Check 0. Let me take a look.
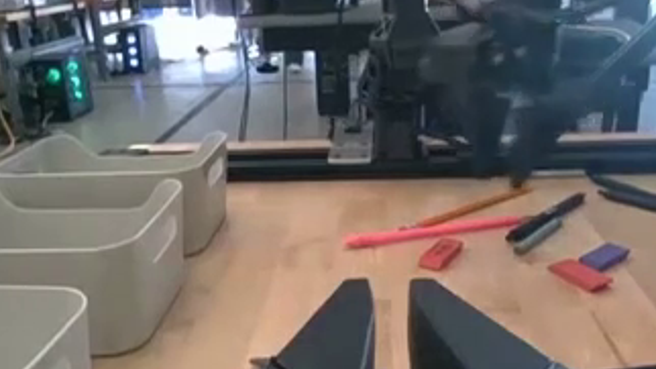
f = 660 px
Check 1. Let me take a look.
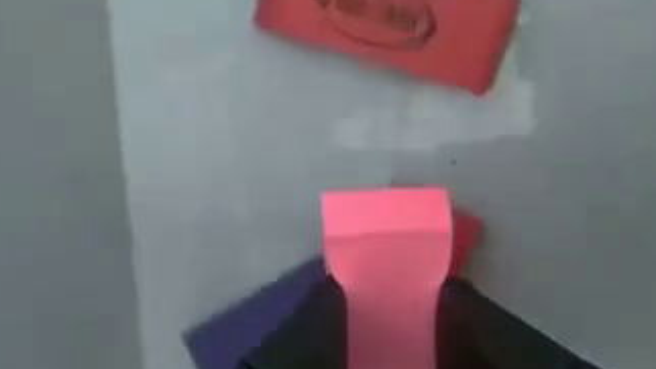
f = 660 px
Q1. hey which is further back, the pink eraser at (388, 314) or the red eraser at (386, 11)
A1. the red eraser

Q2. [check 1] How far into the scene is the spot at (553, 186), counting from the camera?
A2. 4.8 inches

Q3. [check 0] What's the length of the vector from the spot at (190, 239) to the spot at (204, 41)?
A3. 194.1 inches

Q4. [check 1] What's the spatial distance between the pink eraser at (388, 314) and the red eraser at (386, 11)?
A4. 2.2 inches

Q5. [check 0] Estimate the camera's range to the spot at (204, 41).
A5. 207.8 inches

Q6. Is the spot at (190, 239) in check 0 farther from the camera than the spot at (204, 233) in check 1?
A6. yep

